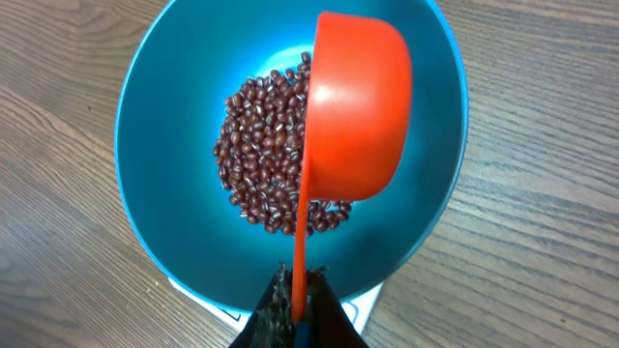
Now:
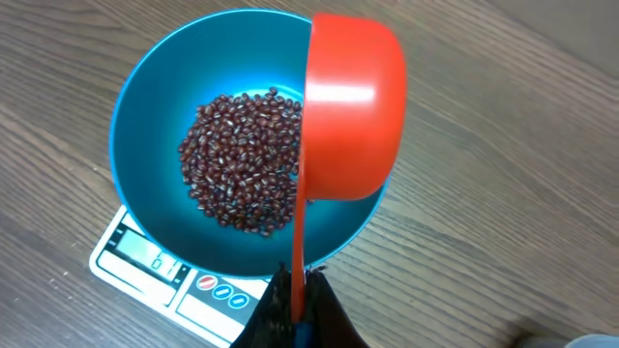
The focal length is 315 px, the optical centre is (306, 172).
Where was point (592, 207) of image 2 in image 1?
out of view
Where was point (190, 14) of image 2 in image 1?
out of view
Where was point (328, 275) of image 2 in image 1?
[422, 281]
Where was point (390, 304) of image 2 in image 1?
[524, 323]
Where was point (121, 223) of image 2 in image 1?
hidden
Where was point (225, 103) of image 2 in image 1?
[254, 88]
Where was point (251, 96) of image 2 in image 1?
[282, 72]
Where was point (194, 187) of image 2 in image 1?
[234, 192]
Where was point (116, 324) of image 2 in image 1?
[202, 333]
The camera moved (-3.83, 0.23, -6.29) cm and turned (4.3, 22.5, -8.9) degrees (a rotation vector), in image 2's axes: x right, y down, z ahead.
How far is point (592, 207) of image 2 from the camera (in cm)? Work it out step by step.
In image 1: out of view, so can't triangulate
Depth by eye ≈ 30.9 cm
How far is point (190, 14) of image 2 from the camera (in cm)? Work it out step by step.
In image 1: out of view, so can't triangulate
Depth by eye ≈ 30.6 cm
